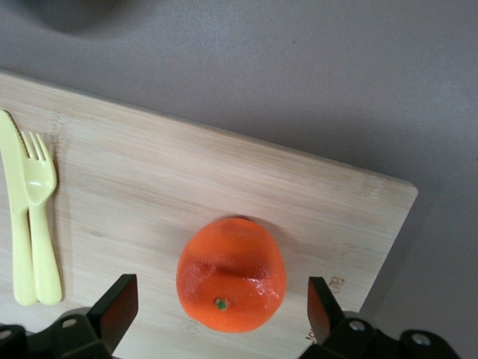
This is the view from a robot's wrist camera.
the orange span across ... 7.3 centimetres
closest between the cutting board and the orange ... The orange
